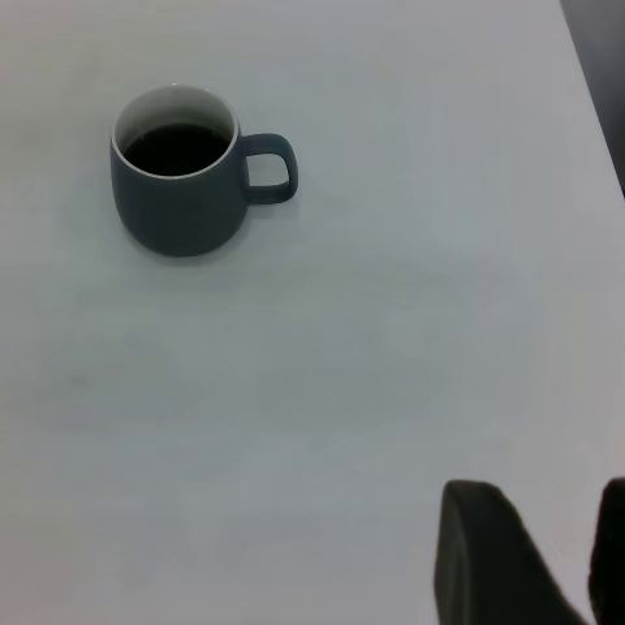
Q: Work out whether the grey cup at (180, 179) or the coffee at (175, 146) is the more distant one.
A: the coffee
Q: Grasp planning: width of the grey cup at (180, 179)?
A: 10.2 cm
